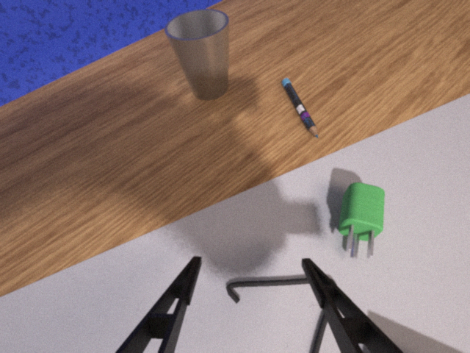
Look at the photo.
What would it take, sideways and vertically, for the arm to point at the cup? That's 2 in to the left and 6 in up.
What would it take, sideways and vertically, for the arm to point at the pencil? That's 2 in to the right and 4 in up.
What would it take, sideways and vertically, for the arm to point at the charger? That's 3 in to the right and 1 in up.
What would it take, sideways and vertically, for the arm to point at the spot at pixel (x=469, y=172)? That's 7 in to the right and 2 in up.
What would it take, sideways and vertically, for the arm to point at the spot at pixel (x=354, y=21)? That's 6 in to the right and 9 in up.
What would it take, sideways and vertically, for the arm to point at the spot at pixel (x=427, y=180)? That's 6 in to the right and 1 in up.
